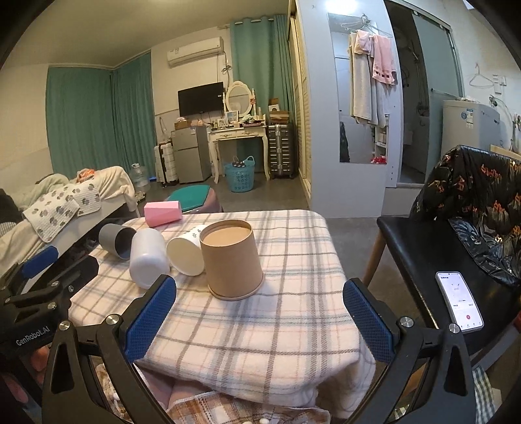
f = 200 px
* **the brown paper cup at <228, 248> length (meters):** 0.12
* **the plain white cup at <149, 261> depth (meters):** 0.27
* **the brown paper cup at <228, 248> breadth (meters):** 0.07
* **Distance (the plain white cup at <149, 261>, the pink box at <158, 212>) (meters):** 0.25
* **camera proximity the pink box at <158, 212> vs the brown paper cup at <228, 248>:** brown paper cup
